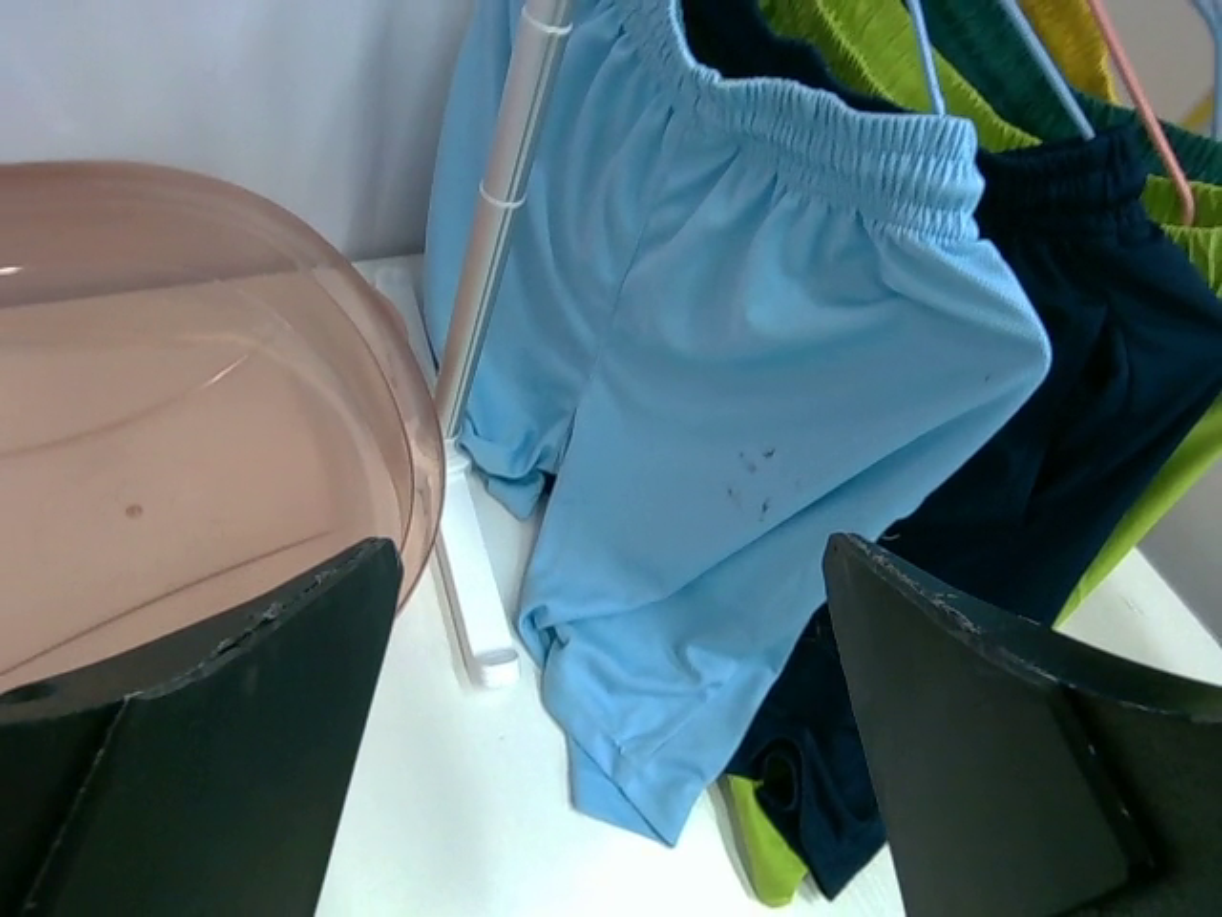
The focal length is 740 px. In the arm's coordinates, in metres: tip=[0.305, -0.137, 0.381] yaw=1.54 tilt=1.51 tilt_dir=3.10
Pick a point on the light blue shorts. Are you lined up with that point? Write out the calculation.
Light blue shorts: at (762, 383)
Spot straight below the gripper: (455, 839)
Offset right in the image: about 0.121 m
Offset up in the image: about 0.192 m
Image right, in the arm's axes = (cos(yaw), sin(yaw)) = (cos(1.54), sin(1.54)) = (0.031, 1.000)
Image up, in the arm's axes = (-sin(yaw), cos(yaw)) = (-1.000, 0.031)
Move = offset right * image right + offset up * image up = 0.121 * (0.031, 1.000) + 0.192 * (-1.000, 0.031) = (-0.188, 0.127) m
Goal = tip + move = (0.305, -0.137) + (-0.188, 0.127) = (0.117, -0.010) m
Distance to move = sqrt((-0.188)^2 + 0.127^2) = 0.227 m
Lined up (within 0.02 m)? 0.227 >= 0.02, so no
